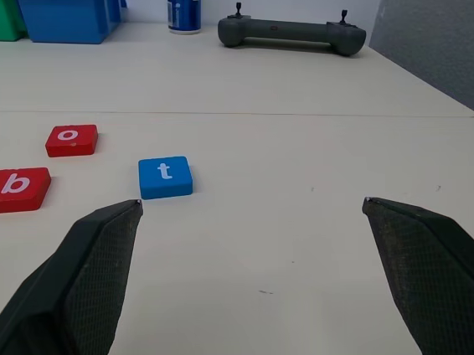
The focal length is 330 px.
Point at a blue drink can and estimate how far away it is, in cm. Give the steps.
Pixel: (182, 2)
Opposite edges: (167, 5), (200, 5)
Span in the image = 200 - 167 = 33 px
True span ≈ 5.7 cm
Distance from the camera = focal length · true span / span in the image = 330 · 5.7 / 33 = 57.0 cm
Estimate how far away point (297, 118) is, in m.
0.31
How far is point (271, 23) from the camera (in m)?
0.51
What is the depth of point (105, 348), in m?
0.07
